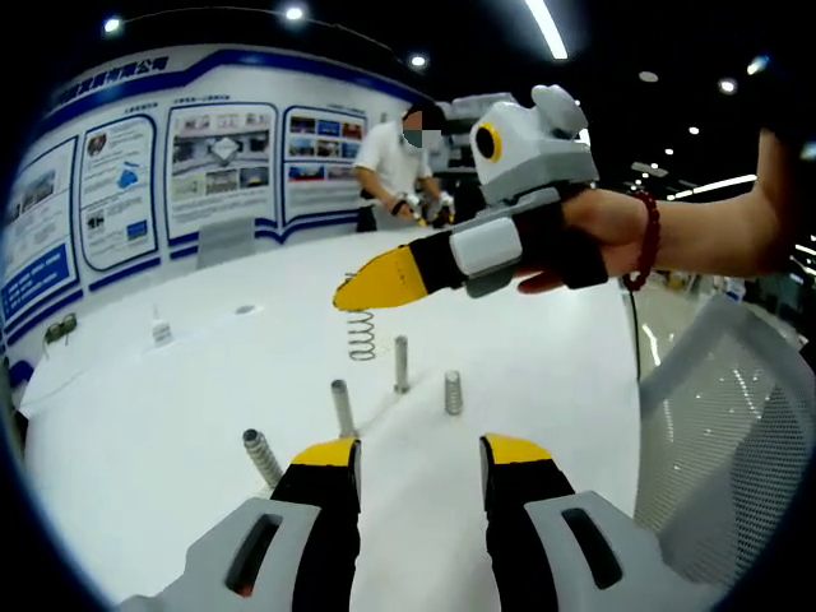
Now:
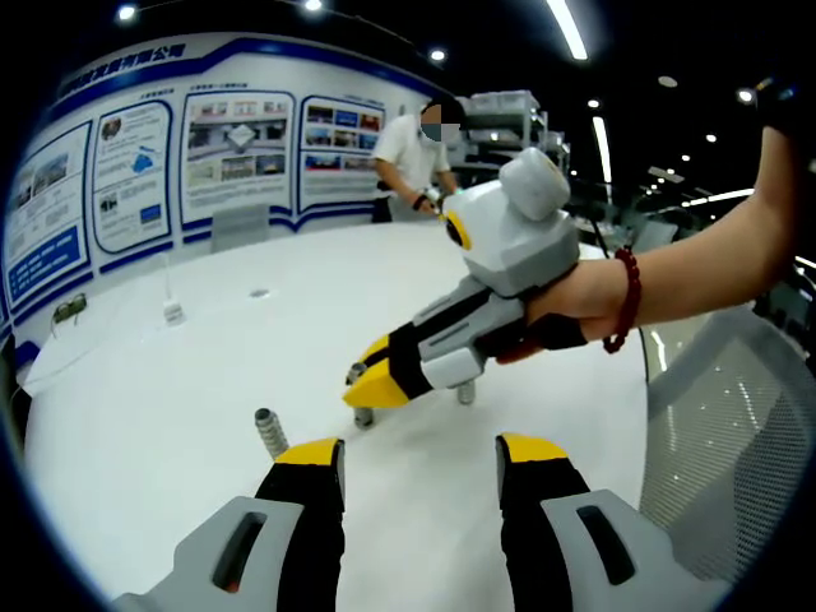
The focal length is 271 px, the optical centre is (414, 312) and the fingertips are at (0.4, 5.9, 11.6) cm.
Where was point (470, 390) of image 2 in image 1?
[458, 399]
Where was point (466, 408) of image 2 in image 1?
[454, 418]
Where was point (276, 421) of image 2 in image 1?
[263, 441]
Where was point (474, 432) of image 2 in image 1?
[463, 442]
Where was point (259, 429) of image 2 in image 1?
[248, 449]
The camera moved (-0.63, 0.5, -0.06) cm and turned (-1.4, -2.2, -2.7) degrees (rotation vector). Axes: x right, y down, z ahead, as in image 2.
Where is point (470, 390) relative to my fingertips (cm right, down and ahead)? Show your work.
In image 1: (458, 399)
Lens distortion: small
With the camera's turn undone = (458, 399) rotated by (1.4, 2.2, 2.7) degrees = (464, 395)
Disparity in x = 464 - 470 = -6 px, too small to triangulate
Depth by eye: about 24.0 cm
Right of the camera: about 5.1 cm
Down from the camera: about 7.2 cm
Offset = (right, down, depth) - fingertips = (5.1, 7.2, 24.0) - (0.4, 5.9, 11.6) = (4.7, 1.3, 12.4) cm
Is that point where the fingertips would close? no
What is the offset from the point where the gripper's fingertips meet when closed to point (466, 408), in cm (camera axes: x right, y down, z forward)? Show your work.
In image 1: (454, 418)
Lens distortion: small
With the camera's turn undone = (454, 418) rotated by (1.4, 2.2, 2.7) degrees = (459, 413)
Disparity in x = 459 - 466 = -7 px, too small to triangulate
Depth by eye: about 23.0 cm
Right of the camera: about 4.6 cm
Down from the camera: about 8.7 cm
Offset = (right, down, depth) - fingertips = (4.6, 8.7, 23.0) - (0.4, 5.9, 11.6) = (4.2, 2.8, 11.4) cm
Is that point where the fingertips would close? no
